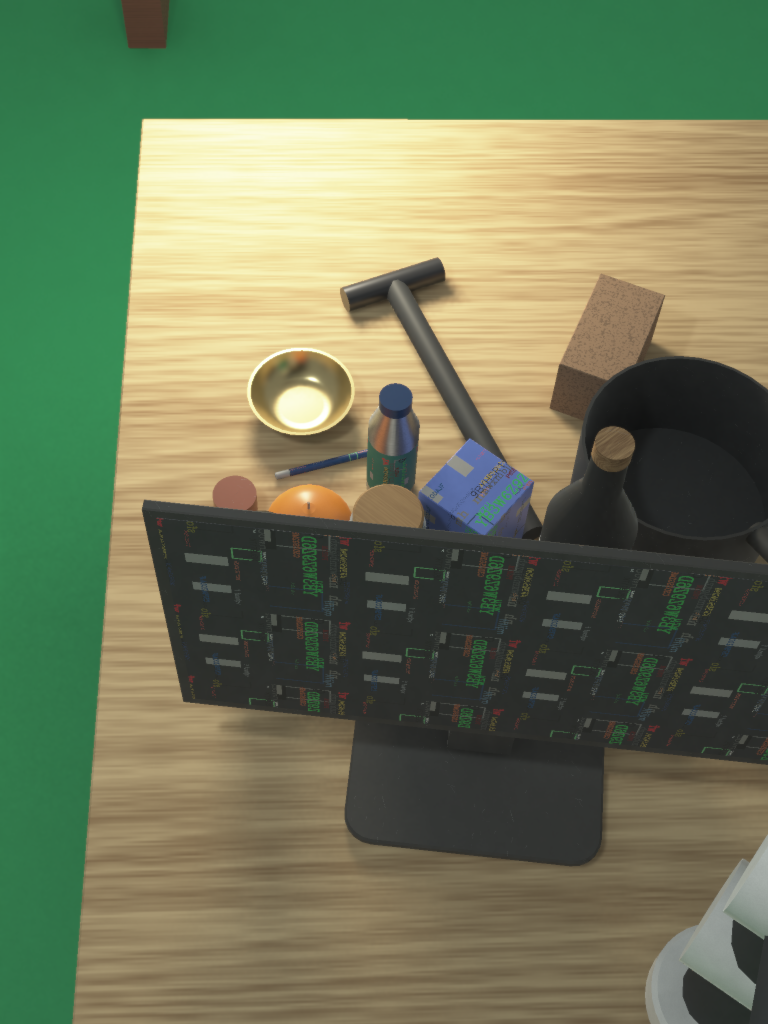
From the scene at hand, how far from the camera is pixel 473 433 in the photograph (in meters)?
1.430

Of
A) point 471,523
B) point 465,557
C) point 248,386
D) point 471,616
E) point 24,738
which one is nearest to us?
point 465,557

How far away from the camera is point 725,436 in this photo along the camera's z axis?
1439 millimetres

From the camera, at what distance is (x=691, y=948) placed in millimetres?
1012

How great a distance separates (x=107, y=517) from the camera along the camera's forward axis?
8.091 feet

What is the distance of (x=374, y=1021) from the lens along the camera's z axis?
3.819 ft

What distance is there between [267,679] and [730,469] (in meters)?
0.544

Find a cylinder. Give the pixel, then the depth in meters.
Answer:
(235, 494), 1.382 meters

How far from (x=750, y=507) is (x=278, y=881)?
57.9 centimetres

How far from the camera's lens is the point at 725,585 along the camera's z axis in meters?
0.961

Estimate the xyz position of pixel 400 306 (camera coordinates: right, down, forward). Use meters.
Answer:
(0.017, -0.213, 1.511)

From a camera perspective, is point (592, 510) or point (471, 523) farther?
point (471, 523)

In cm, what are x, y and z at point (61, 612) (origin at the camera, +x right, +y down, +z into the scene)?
(-52.4, 16.3, 237.1)

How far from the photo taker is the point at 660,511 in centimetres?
141.4

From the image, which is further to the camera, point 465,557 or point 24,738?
point 24,738

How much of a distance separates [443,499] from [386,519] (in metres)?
0.065

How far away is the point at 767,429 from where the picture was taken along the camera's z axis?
4.524ft

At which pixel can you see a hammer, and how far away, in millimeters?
(430, 350), 1480 millimeters

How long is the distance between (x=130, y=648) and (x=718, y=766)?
53.5 centimetres
